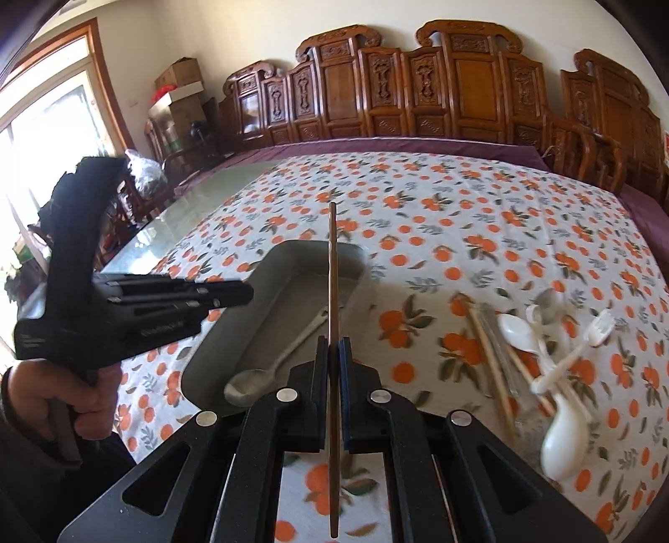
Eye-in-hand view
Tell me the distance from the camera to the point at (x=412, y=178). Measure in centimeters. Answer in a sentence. Measured from the camera, the point at (x=412, y=178) is 47.6 centimetres away.
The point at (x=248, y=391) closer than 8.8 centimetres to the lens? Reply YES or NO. NO.
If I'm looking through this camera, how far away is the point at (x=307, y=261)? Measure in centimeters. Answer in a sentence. The point at (x=307, y=261) appears at a camera distance of 31.3 centimetres.
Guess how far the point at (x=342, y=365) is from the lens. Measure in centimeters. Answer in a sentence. The point at (x=342, y=365) sits 9.8 centimetres from the camera.
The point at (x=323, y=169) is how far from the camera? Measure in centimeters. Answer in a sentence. The point at (x=323, y=169) has a depth from the camera of 60.9 centimetres.
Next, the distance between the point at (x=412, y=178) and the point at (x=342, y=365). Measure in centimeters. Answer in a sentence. distance from the point at (x=412, y=178) to the point at (x=342, y=365) is roughly 47.6 centimetres
